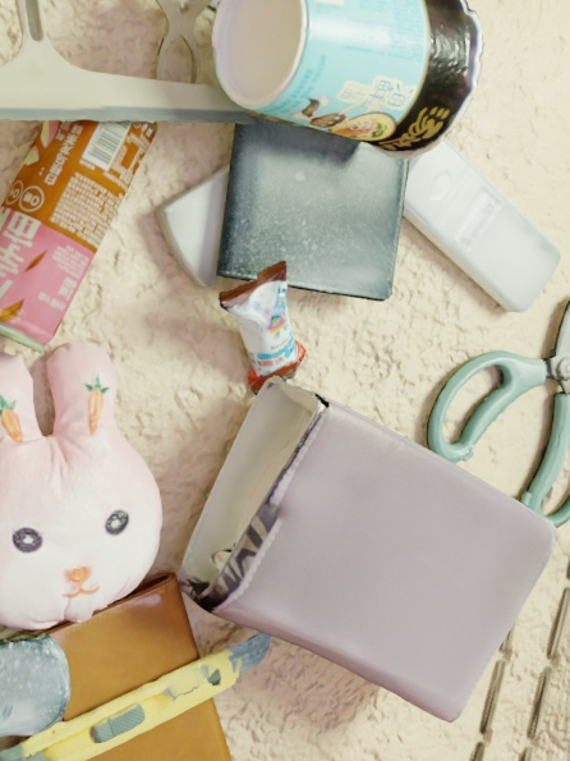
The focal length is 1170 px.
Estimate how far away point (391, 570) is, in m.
0.669
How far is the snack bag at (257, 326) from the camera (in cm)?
69.8
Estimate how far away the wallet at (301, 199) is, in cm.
70.8
